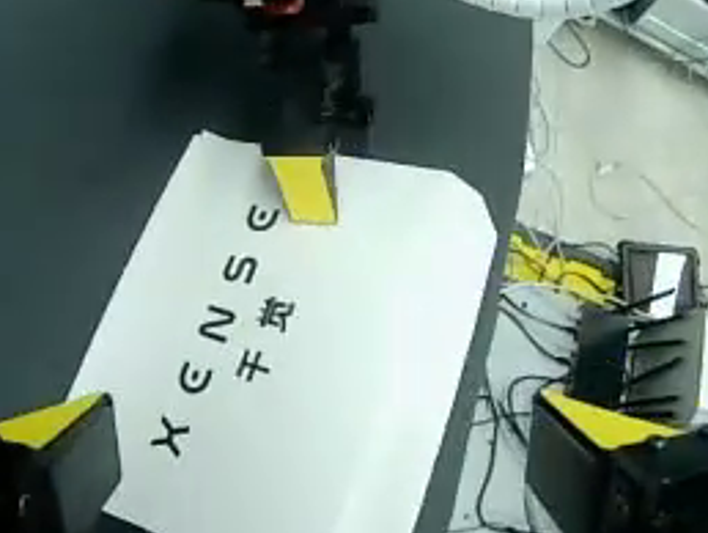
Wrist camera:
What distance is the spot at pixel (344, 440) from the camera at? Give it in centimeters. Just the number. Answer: 21.5
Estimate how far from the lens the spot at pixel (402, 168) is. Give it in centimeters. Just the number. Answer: 26.1
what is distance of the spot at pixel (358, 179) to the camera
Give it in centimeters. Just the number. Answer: 26.2
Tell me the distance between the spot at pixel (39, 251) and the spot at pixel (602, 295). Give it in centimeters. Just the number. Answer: 118.5
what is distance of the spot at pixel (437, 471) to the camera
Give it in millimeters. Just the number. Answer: 318
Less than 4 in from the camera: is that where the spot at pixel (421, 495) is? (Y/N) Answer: N
